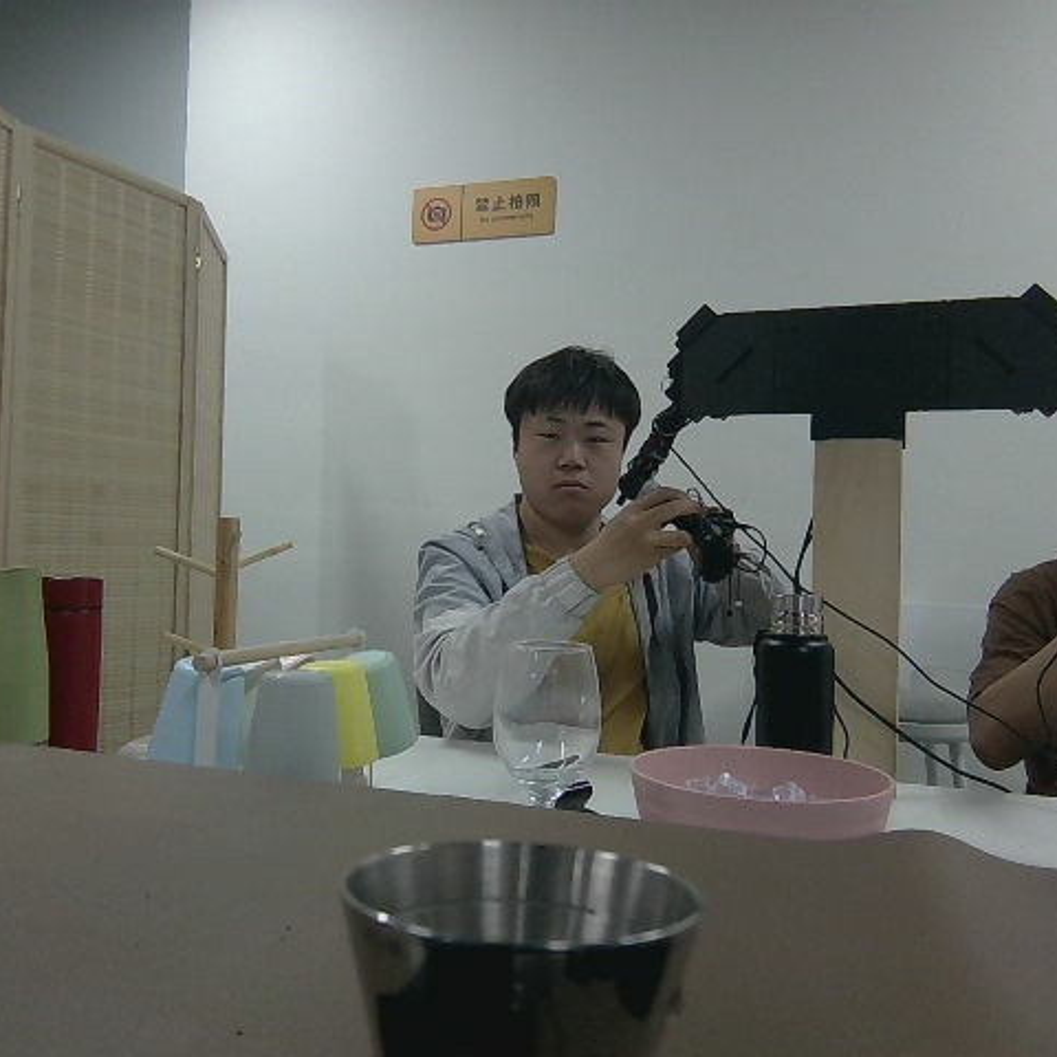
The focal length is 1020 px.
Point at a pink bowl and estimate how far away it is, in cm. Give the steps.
Position in the image: (853, 815)
Endpoints: (633, 778), (889, 803)
Apparent size = √((889 - 633)² + (803 - 778)²) = 257 px
Actual size ≈ 17.9 cm
Depth = focal length · actual size / apparent size = 1020 · 17.9 / 257 = 71.0 cm
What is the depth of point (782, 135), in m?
2.475
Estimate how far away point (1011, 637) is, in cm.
153.5
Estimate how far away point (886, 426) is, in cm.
113.5
